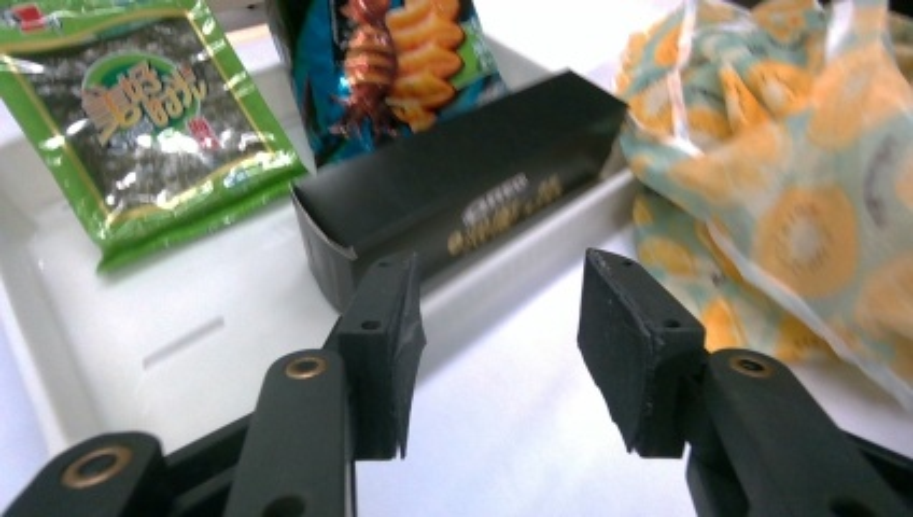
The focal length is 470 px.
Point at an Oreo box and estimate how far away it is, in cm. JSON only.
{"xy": [431, 197], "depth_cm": 20.2}
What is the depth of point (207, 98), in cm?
25.4
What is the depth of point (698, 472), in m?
0.07
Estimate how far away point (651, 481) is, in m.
0.19
